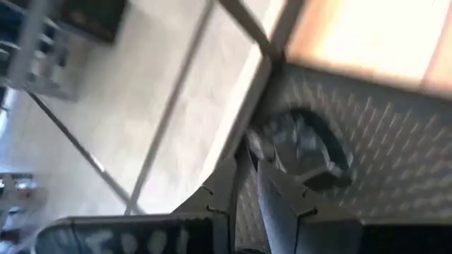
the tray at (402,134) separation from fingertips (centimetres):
16.0
